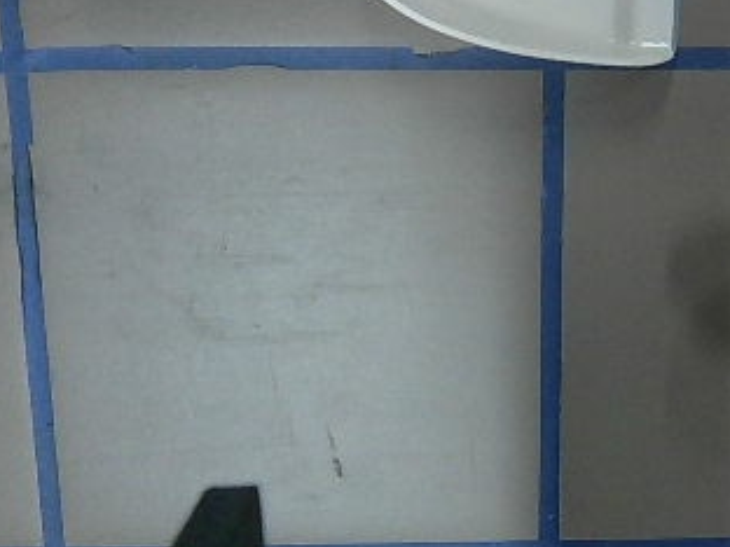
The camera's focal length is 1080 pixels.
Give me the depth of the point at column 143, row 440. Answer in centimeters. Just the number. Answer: 51.6
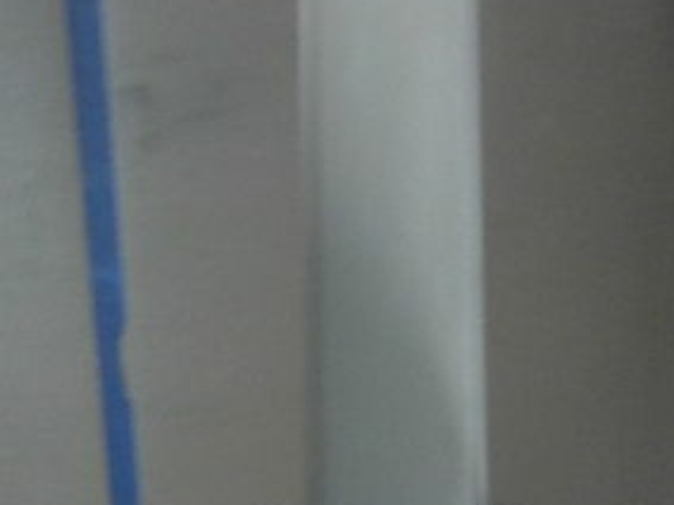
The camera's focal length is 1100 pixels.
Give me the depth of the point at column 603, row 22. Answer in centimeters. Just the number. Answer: 29.8
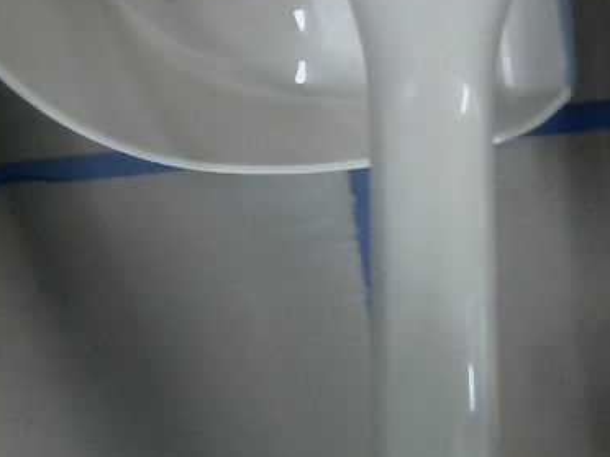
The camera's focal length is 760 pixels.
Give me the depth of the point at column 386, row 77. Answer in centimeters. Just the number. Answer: 13.8
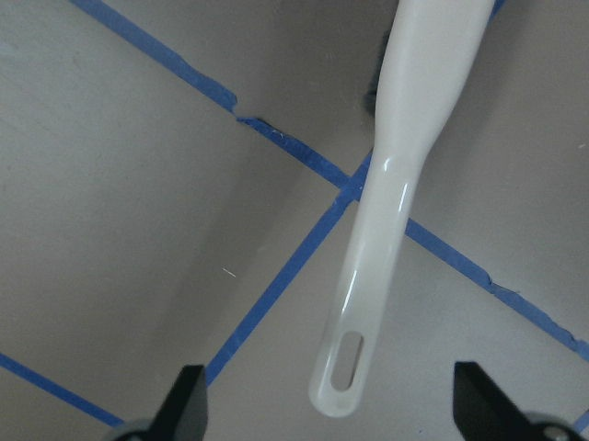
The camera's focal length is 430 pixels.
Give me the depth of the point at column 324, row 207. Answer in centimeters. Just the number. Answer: 25.7
